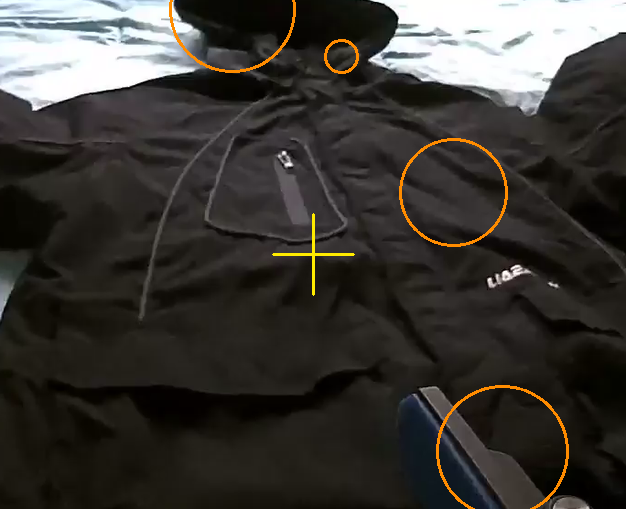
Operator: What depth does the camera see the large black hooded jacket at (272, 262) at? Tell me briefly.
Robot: Roughly 371 mm.
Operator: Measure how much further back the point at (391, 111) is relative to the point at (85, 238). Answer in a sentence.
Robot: I'd say 255 mm.
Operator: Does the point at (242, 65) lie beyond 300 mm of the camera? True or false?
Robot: True
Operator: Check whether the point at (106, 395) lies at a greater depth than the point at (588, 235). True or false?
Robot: False
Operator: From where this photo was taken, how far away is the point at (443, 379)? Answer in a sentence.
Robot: I'd say 309 mm.
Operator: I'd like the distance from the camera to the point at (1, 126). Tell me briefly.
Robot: About 422 mm.
